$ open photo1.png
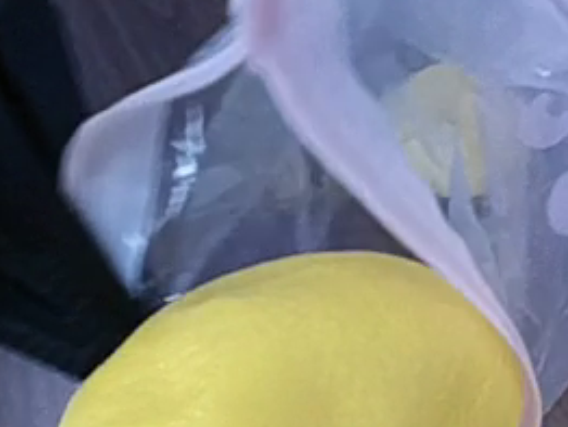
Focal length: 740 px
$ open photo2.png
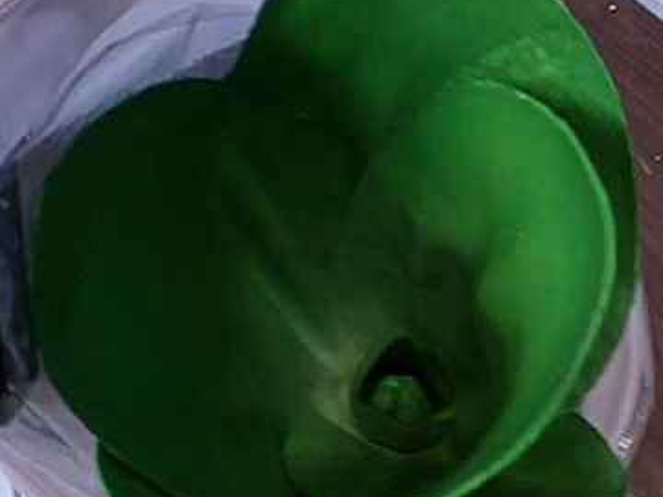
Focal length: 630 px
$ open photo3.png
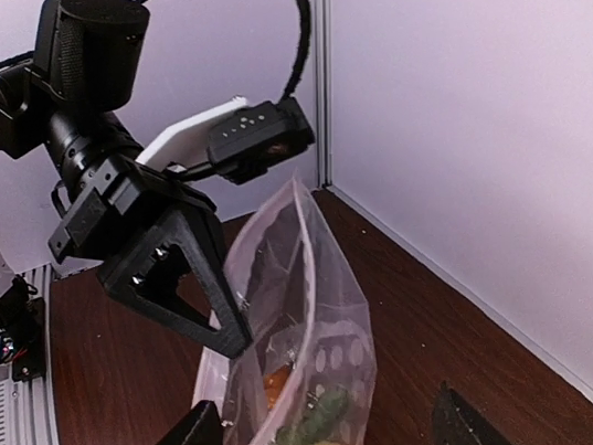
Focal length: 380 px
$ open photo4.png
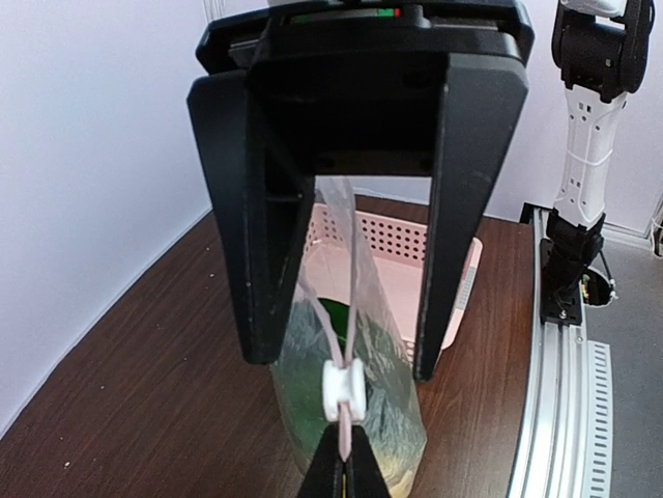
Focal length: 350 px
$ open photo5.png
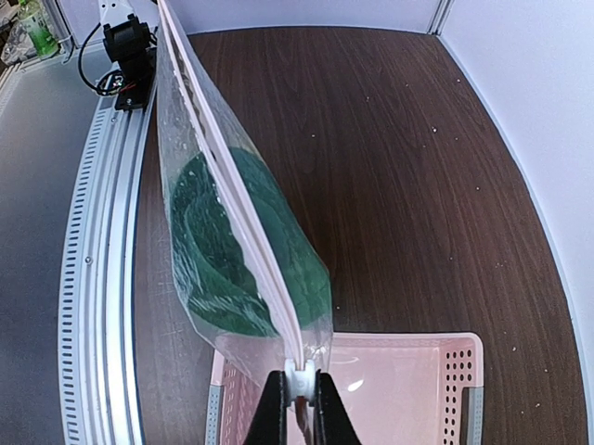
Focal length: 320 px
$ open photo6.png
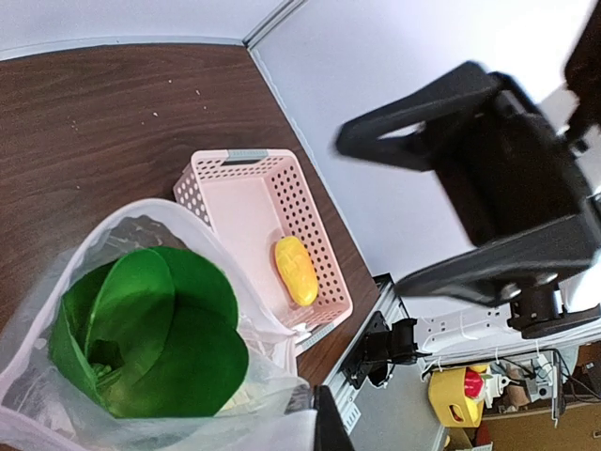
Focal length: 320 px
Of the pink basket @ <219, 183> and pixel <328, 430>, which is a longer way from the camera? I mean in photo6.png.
The pink basket @ <219, 183>
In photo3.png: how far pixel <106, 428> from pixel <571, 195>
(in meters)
0.726 m
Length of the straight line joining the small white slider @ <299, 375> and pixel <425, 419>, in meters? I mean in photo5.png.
0.373 m
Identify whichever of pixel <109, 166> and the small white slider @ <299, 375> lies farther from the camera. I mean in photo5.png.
Pixel <109, 166>
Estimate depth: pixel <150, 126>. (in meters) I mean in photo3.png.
0.712 m
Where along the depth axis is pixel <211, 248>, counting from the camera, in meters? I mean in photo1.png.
0.130 m
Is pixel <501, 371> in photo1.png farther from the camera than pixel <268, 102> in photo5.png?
No
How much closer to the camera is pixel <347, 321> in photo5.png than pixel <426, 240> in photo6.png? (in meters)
0.325 m
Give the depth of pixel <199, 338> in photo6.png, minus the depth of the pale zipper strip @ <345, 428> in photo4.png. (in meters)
0.060 m
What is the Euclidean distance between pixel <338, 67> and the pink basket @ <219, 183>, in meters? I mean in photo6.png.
0.396 m
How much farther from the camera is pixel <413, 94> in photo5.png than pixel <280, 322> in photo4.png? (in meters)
0.483 m
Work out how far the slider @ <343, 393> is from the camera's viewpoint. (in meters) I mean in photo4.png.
0.079 m
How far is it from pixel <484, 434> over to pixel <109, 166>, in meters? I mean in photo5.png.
0.720 m
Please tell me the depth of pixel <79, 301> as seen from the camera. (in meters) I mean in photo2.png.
0.067 m
